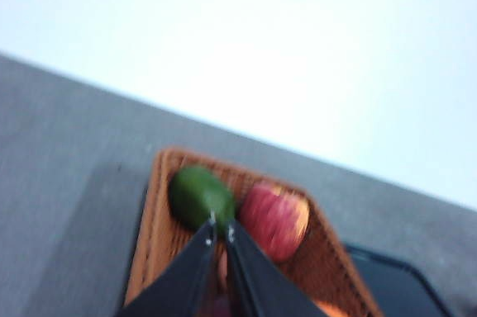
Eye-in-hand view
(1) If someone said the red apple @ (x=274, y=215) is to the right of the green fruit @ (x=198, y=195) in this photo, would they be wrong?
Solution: no
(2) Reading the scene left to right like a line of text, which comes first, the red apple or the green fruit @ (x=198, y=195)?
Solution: the green fruit
